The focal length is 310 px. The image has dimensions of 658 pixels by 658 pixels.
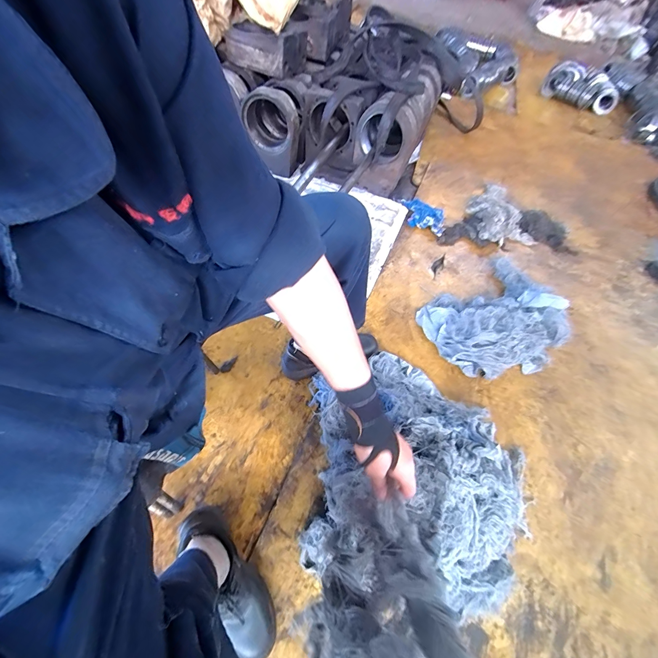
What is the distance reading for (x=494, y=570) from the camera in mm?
604

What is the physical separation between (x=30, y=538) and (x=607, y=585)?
979 mm

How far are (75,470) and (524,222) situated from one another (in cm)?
148.0

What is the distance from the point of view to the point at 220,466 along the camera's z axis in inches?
27.92

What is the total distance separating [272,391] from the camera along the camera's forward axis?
2.704ft

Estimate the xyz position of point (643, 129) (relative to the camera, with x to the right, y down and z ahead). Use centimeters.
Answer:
(186.5, -118.2, 185.7)

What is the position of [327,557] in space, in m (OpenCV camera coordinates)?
(-0.003, 0.419, 0.576)

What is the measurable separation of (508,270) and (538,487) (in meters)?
0.694

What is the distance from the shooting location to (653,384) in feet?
2.954

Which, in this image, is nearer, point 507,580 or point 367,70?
point 507,580

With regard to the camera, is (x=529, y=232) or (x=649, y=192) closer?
(x=529, y=232)

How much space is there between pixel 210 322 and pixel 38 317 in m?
0.253

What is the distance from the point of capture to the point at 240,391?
0.820m

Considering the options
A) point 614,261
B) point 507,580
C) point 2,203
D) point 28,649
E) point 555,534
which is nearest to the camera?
point 2,203

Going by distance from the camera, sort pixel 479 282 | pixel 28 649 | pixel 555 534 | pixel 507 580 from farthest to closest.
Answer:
1. pixel 479 282
2. pixel 555 534
3. pixel 507 580
4. pixel 28 649

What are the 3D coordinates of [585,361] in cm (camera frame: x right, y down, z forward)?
(76.9, 9.8, 94.1)

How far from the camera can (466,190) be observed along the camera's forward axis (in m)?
1.383

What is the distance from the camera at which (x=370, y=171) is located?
1320mm

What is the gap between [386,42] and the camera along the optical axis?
1.539m

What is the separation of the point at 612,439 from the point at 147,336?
1.093m

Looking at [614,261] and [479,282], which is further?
[614,261]

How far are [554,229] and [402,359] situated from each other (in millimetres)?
901

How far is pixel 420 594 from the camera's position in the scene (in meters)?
0.239
